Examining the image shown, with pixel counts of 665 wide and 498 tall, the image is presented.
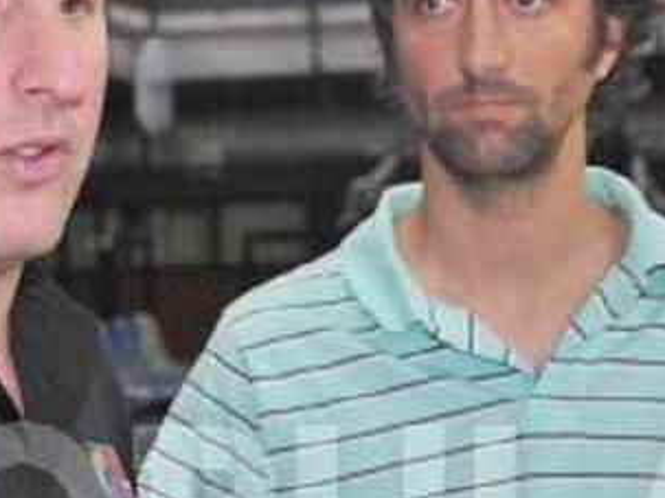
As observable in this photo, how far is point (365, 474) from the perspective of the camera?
1.97 metres

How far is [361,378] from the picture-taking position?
2.01 meters

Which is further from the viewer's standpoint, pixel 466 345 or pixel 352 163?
pixel 352 163

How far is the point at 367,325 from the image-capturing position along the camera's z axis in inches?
80.3

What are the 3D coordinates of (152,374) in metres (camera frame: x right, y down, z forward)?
(-1.09, 0.76, 13.15)

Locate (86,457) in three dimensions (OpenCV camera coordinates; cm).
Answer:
(-18, 16, 161)

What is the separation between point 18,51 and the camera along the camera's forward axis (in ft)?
4.62

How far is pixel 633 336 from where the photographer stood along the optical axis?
2036 millimetres

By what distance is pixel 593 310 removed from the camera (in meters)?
2.04

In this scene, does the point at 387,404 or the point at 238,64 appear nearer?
the point at 387,404

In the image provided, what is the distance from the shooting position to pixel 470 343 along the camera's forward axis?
1998 millimetres

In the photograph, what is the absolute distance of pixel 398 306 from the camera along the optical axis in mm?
2028

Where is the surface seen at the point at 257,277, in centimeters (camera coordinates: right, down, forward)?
(-54, 20, 1560)

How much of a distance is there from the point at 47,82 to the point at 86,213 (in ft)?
45.9

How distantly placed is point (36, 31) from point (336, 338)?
0.68m

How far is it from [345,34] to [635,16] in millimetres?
11828

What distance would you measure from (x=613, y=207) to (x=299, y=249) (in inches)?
526

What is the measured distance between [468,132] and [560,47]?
0.40 feet

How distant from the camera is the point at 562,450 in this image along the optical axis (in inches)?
78.2

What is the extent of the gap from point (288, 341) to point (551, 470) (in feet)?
0.88
